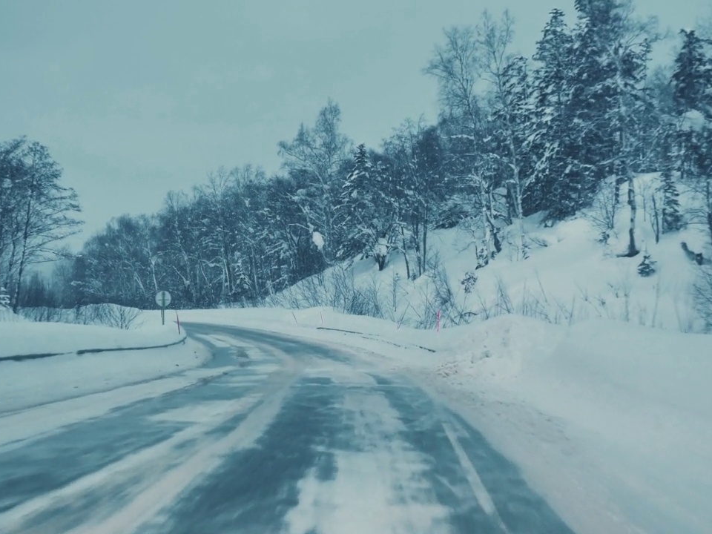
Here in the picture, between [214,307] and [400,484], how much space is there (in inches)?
2274

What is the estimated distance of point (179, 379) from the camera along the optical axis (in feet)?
36.7

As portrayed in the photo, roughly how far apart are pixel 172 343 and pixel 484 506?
14.1m

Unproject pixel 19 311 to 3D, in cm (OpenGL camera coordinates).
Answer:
(-1386, -182, -2354)

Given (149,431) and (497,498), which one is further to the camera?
(149,431)

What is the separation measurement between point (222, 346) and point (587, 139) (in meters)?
24.3

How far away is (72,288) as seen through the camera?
155 ft

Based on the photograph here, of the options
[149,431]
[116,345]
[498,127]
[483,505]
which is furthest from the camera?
[498,127]

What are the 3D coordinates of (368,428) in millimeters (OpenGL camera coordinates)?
(141, -1832, -6393)

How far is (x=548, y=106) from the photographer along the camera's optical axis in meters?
34.4

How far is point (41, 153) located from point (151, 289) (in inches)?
1429

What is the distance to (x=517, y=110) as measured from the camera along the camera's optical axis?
35217 mm

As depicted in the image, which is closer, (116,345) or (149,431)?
(149,431)

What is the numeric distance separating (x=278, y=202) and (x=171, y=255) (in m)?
18.5

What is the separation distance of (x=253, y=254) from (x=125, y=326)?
30.6 meters

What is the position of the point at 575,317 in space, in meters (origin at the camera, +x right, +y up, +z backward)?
(8.26, -1.91, -20.96)

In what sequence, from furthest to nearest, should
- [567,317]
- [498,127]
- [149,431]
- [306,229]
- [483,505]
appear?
[306,229], [498,127], [567,317], [149,431], [483,505]

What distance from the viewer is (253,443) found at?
545 cm

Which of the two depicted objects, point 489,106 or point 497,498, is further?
point 489,106

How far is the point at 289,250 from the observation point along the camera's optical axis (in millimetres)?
51337

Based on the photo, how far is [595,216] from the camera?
100 ft

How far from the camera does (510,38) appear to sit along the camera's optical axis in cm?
2922

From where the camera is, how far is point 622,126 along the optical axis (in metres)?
25.4
